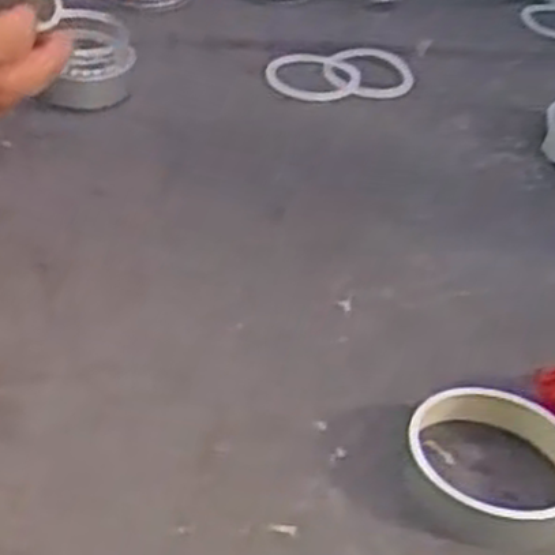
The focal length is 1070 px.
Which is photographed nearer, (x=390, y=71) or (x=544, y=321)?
(x=544, y=321)

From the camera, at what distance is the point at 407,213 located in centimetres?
53.6

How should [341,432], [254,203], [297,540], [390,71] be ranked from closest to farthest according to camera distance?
[297,540], [341,432], [254,203], [390,71]

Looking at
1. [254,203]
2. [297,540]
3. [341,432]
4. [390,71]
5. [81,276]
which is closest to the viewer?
[297,540]

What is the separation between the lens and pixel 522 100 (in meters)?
0.62

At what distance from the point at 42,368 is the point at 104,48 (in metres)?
0.23

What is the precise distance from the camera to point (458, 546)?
383 millimetres

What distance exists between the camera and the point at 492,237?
52.9 cm

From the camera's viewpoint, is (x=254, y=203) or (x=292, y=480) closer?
(x=292, y=480)

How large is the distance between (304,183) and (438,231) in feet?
0.25

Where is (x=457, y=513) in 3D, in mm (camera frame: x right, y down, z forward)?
(62, 83, 389)

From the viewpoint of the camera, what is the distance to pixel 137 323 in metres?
0.46

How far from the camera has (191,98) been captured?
0.61 metres

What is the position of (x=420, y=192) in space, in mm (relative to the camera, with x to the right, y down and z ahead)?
(69, -42, 551)

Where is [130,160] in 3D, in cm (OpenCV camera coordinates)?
(-7.8, -6.2, 56.5)

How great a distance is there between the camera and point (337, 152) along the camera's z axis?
0.58m

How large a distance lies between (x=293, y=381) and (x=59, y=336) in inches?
3.93

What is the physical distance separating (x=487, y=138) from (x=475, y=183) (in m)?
0.05

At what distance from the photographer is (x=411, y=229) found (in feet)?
1.73

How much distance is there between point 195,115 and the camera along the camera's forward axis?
605 millimetres

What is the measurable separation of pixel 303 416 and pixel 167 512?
7.2cm

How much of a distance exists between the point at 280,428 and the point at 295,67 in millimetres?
290

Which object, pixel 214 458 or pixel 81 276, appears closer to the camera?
pixel 214 458
